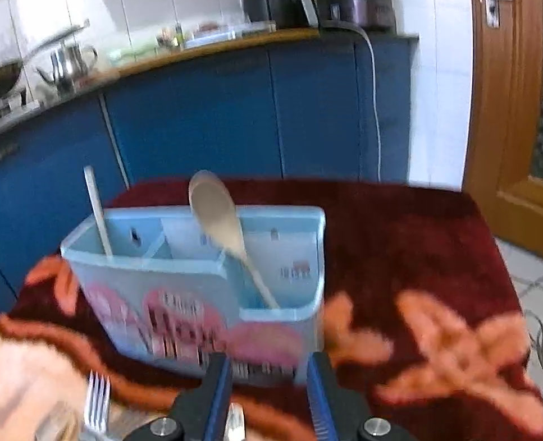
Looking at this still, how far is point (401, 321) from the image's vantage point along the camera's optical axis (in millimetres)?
266

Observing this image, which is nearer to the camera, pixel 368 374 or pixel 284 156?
pixel 368 374

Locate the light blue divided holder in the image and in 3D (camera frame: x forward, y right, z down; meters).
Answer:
[204,311], at (0.204, -0.041, 0.056)

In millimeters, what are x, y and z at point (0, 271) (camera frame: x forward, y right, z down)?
(618, -633, 90)

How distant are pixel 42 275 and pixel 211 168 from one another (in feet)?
1.938

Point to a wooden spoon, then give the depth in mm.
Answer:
(221, 234), 230 mm

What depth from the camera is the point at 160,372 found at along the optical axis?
0.250 m

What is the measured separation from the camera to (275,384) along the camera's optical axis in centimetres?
23.0

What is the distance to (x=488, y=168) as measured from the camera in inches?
45.62

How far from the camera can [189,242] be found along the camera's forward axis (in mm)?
258

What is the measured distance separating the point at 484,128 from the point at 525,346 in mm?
1158

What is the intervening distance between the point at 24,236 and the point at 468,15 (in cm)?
160.5

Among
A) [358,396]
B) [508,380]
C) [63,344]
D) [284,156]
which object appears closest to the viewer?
[358,396]

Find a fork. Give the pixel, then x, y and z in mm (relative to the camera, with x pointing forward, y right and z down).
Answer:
[96,404], at (214, -137, 137)

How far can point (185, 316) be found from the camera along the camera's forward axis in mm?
210

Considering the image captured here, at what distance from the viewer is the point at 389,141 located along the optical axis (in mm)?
1395

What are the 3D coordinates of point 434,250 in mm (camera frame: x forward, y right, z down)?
(338, 174, 27)

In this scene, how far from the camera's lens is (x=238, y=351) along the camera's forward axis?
219mm

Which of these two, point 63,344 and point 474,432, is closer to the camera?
point 474,432

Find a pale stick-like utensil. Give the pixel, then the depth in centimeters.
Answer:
(97, 217), 26.1 centimeters

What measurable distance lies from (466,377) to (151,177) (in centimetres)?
77.9
